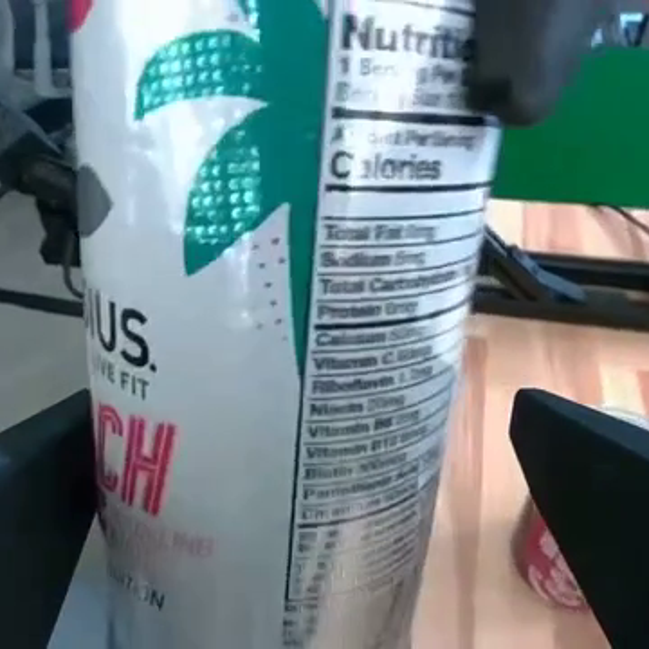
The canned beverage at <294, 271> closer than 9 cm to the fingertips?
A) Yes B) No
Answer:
A) Yes
